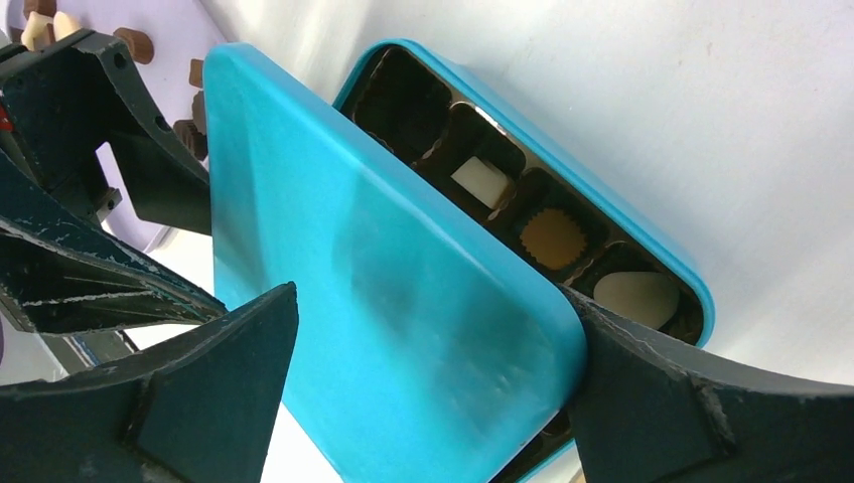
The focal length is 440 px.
| distance camera to the glossy teal plastic box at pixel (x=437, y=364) | 13.6cm |
| lateral gap from the fingertips to the glossy teal plastic box | 0.6cm to the right |
